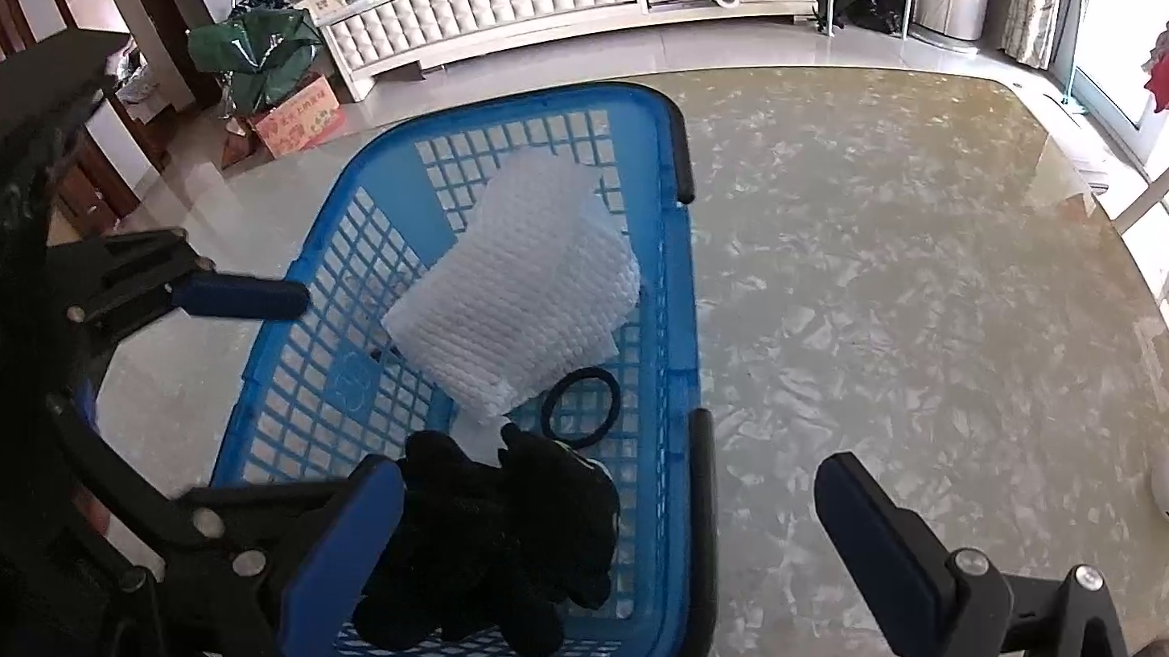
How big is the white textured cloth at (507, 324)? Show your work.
Real size ≈ 12.6 cm
Edge pixels: (452, 397), (602, 200)
Apparent size = √((602 − 452)² + (397 − 200)²) = 248 px
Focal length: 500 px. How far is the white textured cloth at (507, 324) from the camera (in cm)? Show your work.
Distance from the camera = focal length × real size ÷ apparent size = 500 × 12.6 ÷ 248 = 25.4 cm
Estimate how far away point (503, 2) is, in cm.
134.9
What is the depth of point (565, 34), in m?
1.452
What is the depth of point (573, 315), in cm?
25.3
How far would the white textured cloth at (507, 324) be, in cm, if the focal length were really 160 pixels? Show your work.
Distance from the camera = focal length × real size ÷ apparent size = 160 × 12.6 ÷ 248 = 8.1 cm
